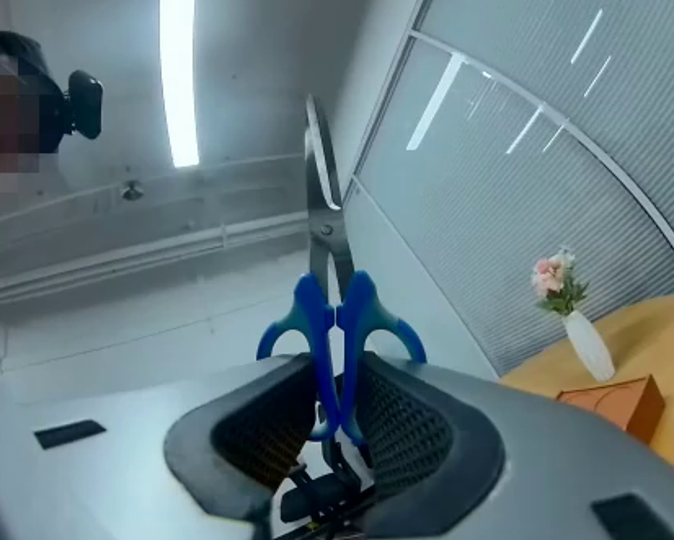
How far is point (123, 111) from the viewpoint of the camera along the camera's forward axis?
1531 mm

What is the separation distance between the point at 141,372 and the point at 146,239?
52.10 inches

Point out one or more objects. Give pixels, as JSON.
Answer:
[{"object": "box", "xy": [611, 402]}, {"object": "blades", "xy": [323, 183]}]

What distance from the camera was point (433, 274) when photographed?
59.18 inches

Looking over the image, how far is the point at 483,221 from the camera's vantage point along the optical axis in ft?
3.62

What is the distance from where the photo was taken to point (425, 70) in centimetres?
103.7

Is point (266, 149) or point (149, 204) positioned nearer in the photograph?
point (149, 204)

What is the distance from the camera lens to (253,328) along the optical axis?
7.662ft

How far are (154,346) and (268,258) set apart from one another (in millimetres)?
1481

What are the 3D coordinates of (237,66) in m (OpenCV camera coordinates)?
(-0.925, -1.830, 1.693)

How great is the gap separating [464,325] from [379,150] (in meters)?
1.26

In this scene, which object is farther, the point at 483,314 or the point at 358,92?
the point at 358,92

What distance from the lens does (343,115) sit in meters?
1.73

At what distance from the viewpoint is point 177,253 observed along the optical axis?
207.4 centimetres

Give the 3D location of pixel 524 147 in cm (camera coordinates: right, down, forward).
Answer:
(80.0, -49.0, 80.9)

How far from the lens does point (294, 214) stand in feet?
8.29

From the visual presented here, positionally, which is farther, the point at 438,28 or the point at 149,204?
the point at 149,204

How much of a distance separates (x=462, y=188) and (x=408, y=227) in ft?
1.57
